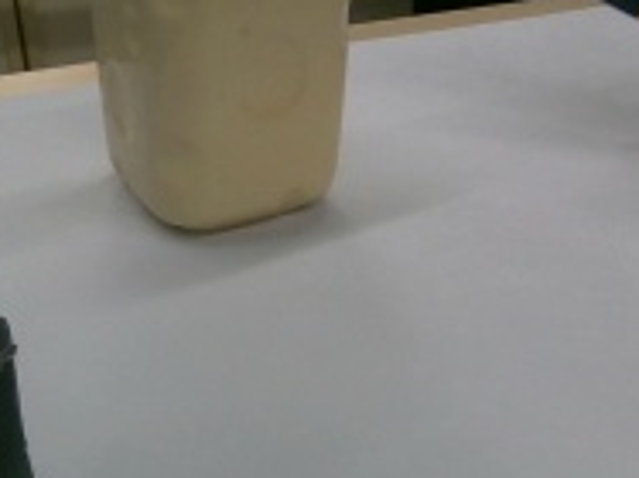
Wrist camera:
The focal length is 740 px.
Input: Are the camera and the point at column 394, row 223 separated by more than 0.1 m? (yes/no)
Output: yes
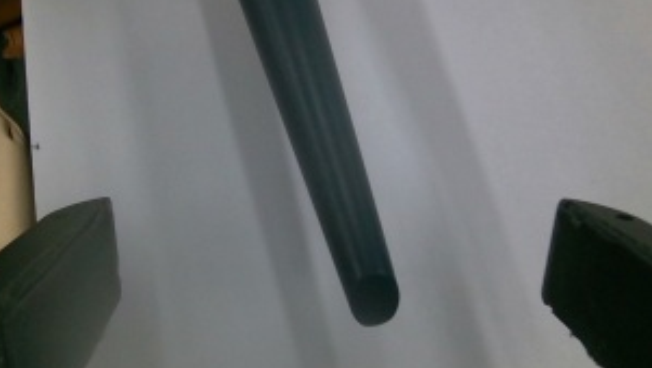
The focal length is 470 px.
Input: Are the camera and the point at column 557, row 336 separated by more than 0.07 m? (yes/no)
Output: yes
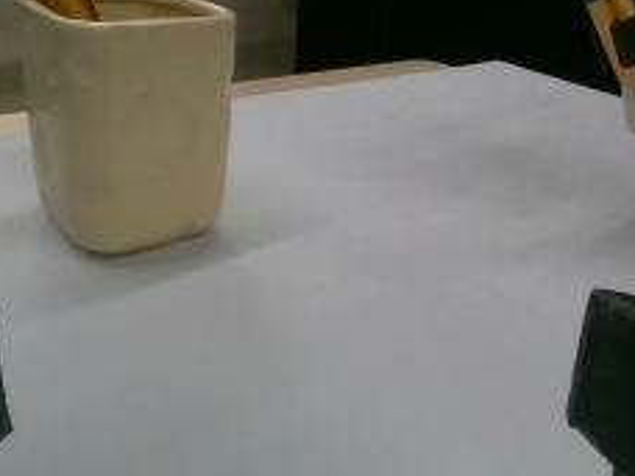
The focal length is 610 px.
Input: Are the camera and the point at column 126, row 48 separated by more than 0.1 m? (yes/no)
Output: yes
